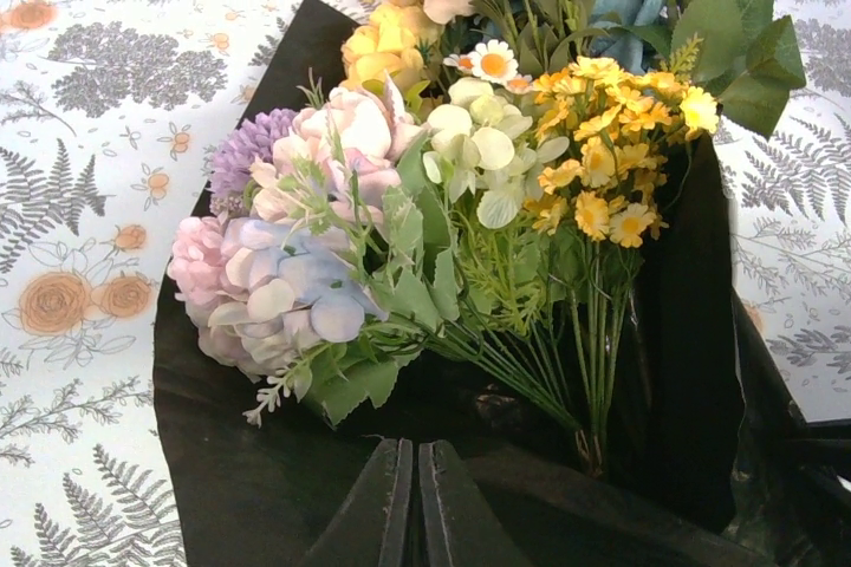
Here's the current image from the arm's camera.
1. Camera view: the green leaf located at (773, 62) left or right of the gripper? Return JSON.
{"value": "right"}
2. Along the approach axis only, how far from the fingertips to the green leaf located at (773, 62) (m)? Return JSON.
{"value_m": 0.209}
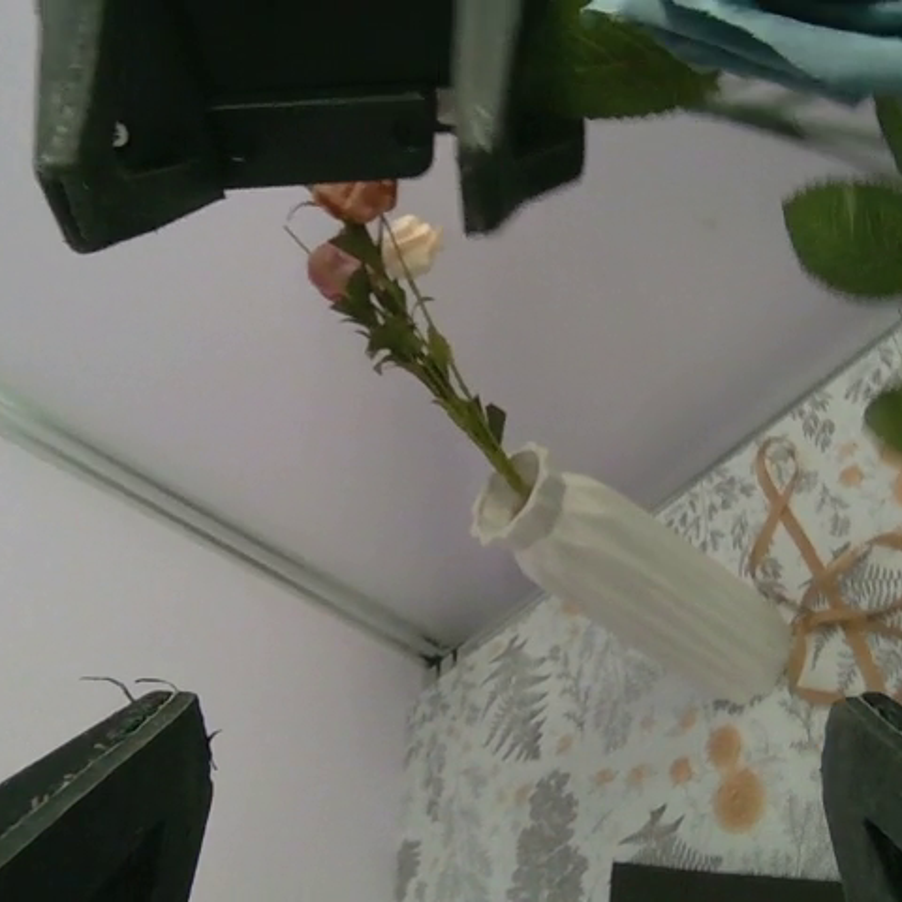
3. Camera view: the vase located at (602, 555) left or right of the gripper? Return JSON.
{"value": "right"}
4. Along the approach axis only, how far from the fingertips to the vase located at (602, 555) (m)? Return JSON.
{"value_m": 0.351}
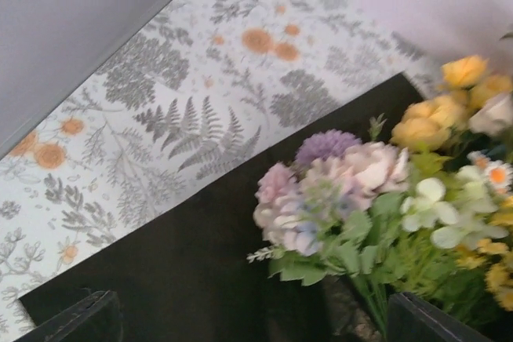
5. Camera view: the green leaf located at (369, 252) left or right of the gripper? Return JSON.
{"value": "right"}
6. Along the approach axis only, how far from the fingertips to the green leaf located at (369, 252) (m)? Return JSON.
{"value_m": 0.152}
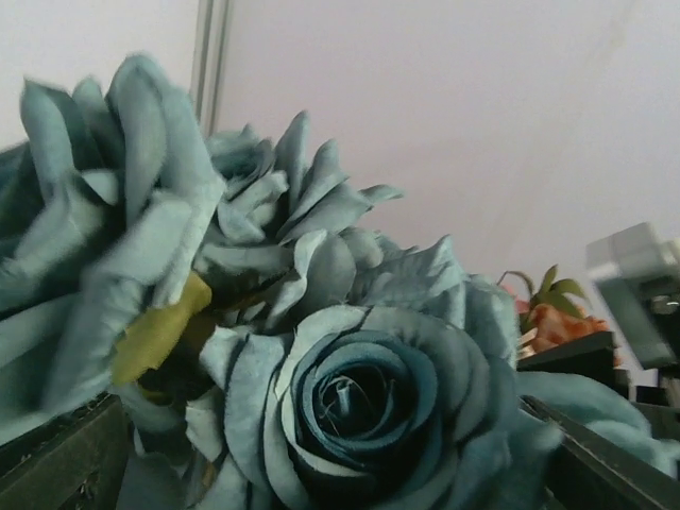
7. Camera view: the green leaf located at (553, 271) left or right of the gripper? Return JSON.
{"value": "right"}
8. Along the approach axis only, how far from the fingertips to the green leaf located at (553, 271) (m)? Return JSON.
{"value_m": 0.193}
